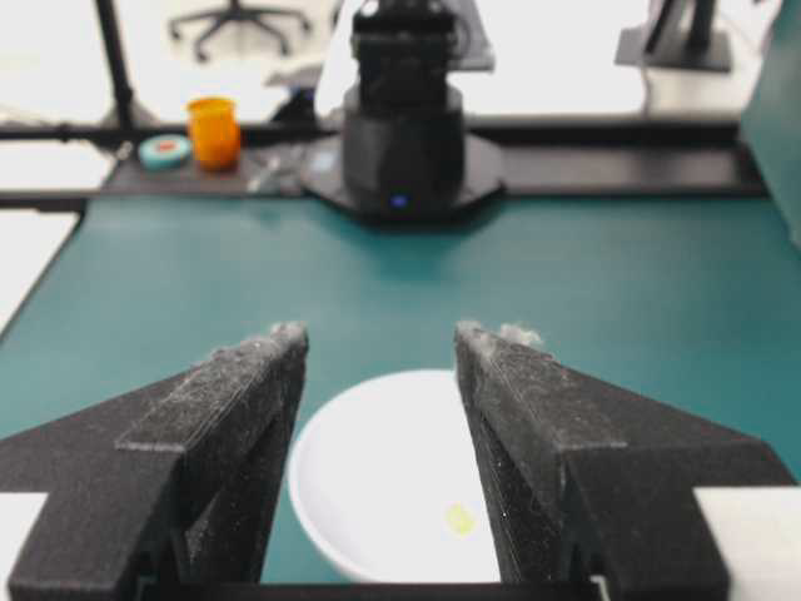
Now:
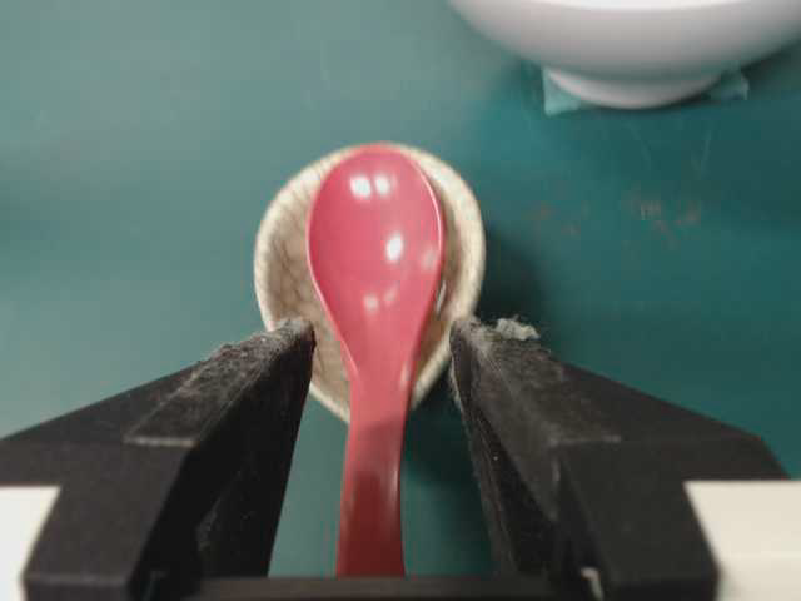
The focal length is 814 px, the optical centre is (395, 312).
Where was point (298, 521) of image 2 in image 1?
out of view
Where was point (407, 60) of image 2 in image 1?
[294, 538]
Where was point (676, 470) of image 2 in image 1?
on the gripper
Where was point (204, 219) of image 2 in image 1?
out of view
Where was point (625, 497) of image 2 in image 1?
on the gripper
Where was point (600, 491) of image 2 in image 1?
on the gripper
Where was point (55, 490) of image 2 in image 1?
on the gripper
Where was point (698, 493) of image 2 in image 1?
on the gripper
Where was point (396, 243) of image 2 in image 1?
out of view
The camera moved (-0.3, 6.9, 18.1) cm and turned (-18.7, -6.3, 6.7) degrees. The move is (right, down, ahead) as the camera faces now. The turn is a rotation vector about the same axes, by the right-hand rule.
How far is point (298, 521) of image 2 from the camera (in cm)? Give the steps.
Same point in image 1: out of view, so can't triangulate
Depth by eye ≈ 19.9 cm
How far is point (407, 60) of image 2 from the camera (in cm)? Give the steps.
Same point in image 1: (294, 538)
Lens distortion: small
Corrected for the turn = (294, 538) rotated by (18.7, 6.3, -6.7) degrees = (397, 271)
Shift in y = 271 − 60 = 211 px
Pixels from centre = 271 − 312 = -41 px
Depth = (focal length × move down − pixels from centre × move ahead) / shift = (814 × 6.9 − (-41) × 18.1) / 211 = (5616.6 − (-742.1)) / 211 = 6358.7 / 211 = 30.1 cm
